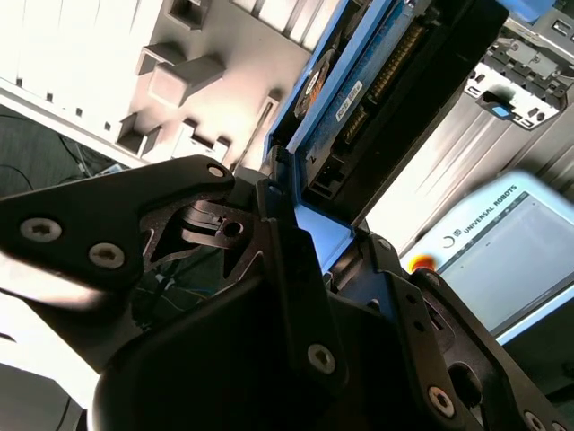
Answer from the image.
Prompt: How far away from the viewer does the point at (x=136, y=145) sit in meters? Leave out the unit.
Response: 0.45

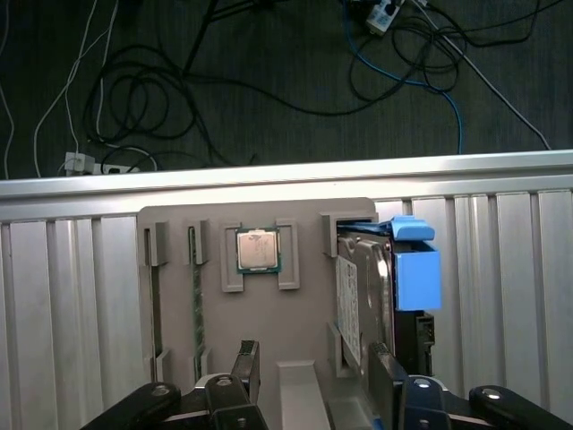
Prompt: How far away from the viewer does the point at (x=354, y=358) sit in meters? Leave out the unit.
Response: 0.23

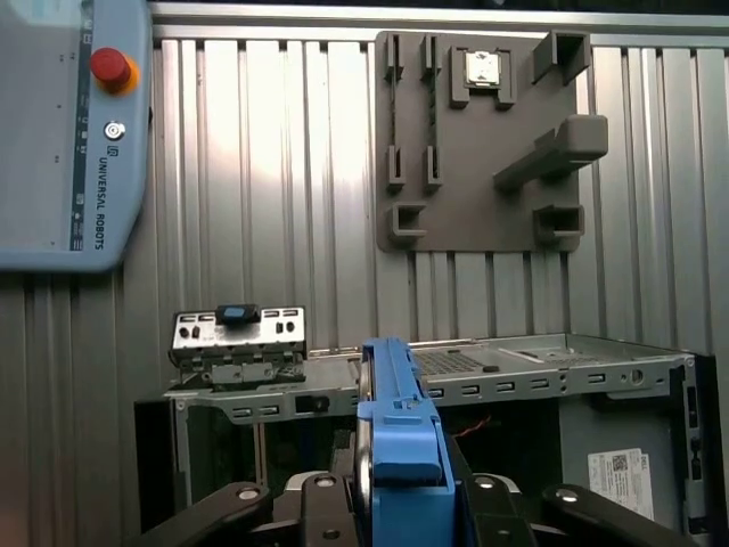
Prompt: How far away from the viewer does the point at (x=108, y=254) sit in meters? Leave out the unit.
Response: 0.39

